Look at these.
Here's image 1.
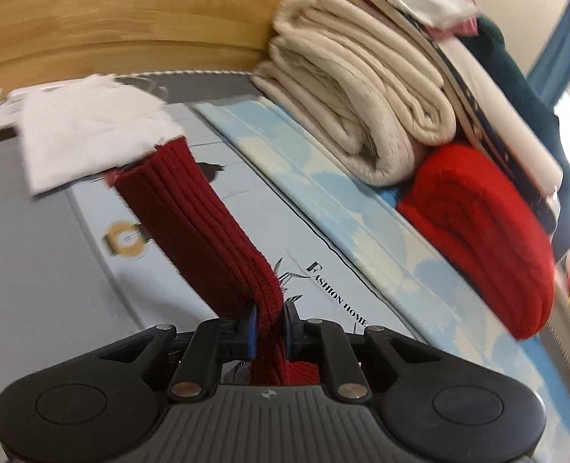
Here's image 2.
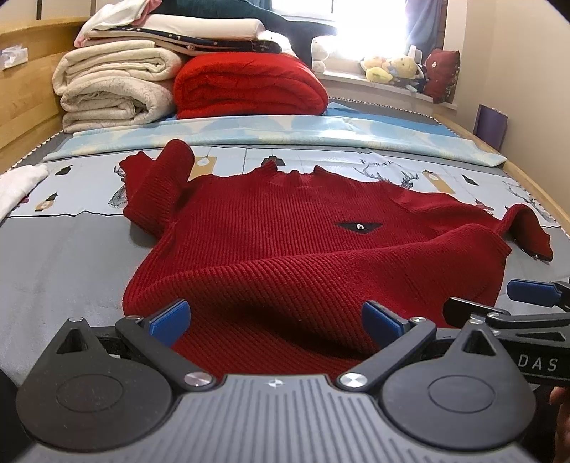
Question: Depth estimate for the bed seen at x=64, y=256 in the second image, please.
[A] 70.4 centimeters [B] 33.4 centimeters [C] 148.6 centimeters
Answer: B

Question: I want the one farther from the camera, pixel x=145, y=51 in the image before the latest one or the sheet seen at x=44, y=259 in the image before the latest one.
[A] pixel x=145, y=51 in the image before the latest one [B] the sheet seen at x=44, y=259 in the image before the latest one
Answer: A

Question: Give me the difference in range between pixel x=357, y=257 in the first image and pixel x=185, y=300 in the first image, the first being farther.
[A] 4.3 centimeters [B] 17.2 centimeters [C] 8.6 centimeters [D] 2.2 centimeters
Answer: B

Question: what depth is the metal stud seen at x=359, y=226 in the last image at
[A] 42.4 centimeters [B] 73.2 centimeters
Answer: A

